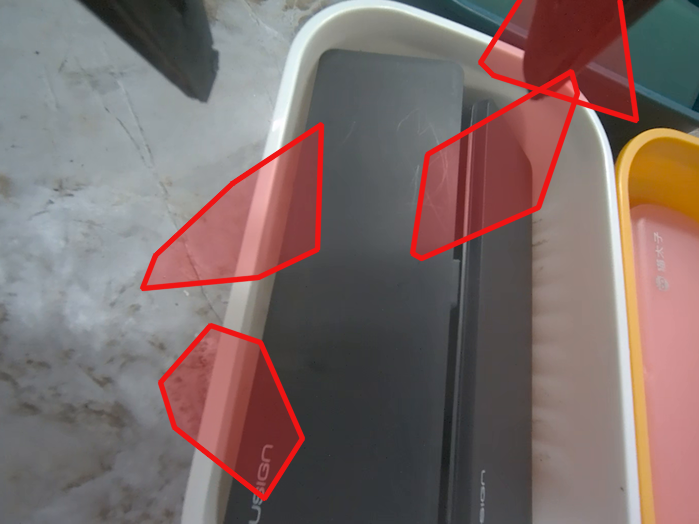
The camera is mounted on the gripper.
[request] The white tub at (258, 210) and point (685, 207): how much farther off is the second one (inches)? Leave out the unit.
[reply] 3.9
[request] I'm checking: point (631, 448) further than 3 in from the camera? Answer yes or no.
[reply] Yes
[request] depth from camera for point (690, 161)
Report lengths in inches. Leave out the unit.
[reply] 7.6
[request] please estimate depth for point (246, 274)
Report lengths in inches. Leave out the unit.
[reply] 4.6
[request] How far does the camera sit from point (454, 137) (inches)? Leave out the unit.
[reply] 5.7
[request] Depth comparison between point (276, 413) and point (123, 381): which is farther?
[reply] point (123, 381)
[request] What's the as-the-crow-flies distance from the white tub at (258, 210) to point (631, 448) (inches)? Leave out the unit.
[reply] 6.6
